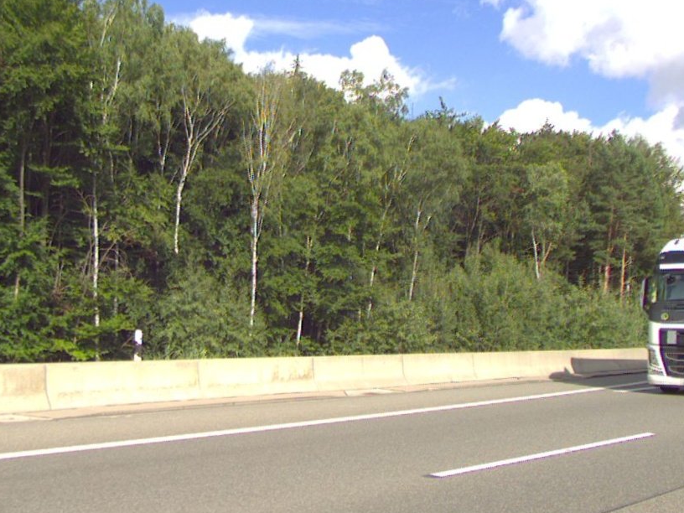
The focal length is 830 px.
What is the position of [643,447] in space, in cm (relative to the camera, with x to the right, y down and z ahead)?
(376, 236, 1133)

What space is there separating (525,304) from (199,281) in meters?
31.7

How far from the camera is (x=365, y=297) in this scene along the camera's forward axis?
59034 mm

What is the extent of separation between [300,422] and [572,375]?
16.8 meters

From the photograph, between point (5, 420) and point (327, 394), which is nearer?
point (5, 420)

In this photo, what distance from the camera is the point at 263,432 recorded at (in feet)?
38.4

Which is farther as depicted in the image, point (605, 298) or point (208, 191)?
point (605, 298)

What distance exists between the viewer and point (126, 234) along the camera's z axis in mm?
45255

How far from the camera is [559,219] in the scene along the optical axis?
75.4 meters

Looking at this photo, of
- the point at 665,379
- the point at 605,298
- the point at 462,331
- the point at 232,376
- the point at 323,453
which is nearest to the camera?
the point at 323,453

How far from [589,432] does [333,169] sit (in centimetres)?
3897

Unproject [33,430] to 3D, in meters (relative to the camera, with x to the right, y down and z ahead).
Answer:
(-4.34, 2.36, 11.13)

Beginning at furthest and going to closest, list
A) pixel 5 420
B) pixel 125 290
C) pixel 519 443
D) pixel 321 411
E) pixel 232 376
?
1. pixel 125 290
2. pixel 232 376
3. pixel 321 411
4. pixel 5 420
5. pixel 519 443

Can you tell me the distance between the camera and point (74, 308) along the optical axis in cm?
3737

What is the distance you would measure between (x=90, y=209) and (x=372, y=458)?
3063 centimetres

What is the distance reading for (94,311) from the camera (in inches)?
1498

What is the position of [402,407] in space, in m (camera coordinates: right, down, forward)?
(1.11, 2.76, 16.07)

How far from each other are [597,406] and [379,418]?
5786 millimetres

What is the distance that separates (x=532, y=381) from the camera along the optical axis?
24.8 metres

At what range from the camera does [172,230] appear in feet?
153

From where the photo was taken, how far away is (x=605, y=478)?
893 centimetres

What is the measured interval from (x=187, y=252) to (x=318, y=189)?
924 centimetres
